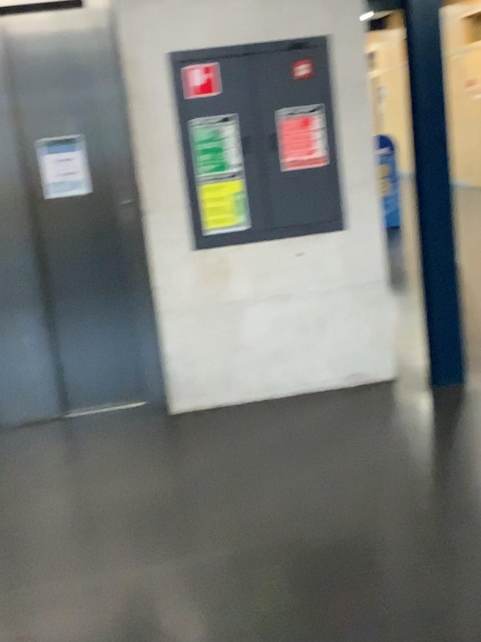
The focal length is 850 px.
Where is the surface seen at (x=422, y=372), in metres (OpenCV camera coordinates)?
(0.95, 0.27, 4.42)

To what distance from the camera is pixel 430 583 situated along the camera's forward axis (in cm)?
257

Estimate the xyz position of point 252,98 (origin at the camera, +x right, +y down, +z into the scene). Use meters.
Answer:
(0.06, -1.08, 4.09)

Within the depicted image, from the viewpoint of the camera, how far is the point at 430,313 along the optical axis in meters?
4.22

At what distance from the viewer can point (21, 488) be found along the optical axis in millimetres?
3661

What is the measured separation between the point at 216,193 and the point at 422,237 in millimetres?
1048

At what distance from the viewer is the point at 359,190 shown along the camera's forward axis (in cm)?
424

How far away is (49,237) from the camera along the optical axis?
14.5 feet

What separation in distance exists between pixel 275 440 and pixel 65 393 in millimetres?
1367

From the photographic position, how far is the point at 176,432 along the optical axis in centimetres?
408

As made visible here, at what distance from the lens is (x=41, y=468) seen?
12.7ft

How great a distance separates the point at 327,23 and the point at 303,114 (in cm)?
45

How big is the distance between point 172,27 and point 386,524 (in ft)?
8.18

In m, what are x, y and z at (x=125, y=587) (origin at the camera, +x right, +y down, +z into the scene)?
(-0.37, 0.85, 2.78)

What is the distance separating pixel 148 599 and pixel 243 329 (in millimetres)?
1881

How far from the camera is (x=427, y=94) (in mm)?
4045

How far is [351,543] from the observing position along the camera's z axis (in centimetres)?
286

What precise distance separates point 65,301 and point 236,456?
138cm
